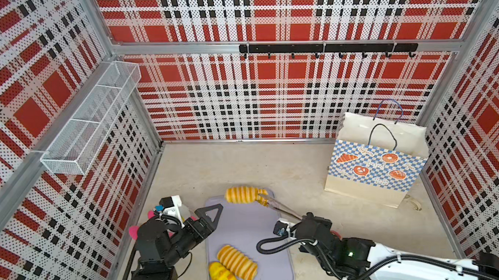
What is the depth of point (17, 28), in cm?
59.9
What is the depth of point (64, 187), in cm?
72.9
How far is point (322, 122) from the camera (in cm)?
123.1
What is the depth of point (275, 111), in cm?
117.2
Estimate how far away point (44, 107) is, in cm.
66.5
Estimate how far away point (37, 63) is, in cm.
64.6
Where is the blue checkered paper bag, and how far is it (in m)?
(377, 158), 0.865 m
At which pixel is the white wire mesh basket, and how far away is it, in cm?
(73, 151), 69.2 cm
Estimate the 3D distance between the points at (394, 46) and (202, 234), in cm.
83.8
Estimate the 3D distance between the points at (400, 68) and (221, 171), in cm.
80.9
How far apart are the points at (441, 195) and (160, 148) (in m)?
1.225
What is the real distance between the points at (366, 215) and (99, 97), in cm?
99.4
